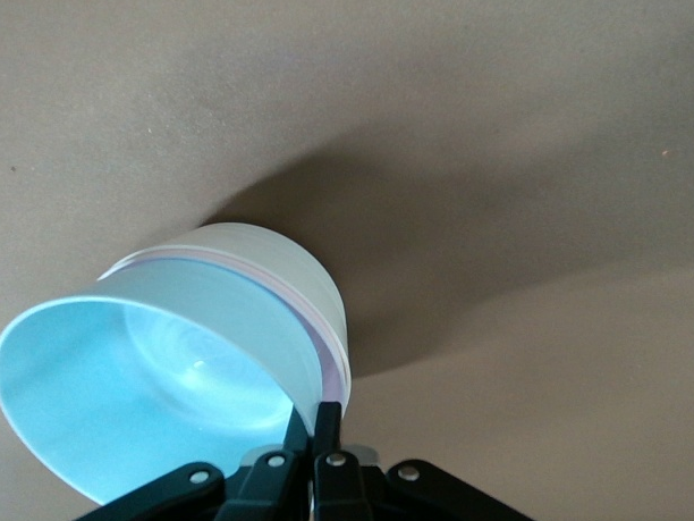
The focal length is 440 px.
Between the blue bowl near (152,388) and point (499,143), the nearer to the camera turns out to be point (499,143).
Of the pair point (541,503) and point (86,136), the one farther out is point (541,503).
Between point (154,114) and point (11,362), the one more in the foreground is point (11,362).
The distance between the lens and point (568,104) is 6.1 inches.
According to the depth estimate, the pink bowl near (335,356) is 6.7 inches from the camera.
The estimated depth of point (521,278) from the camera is 7.6 inches.
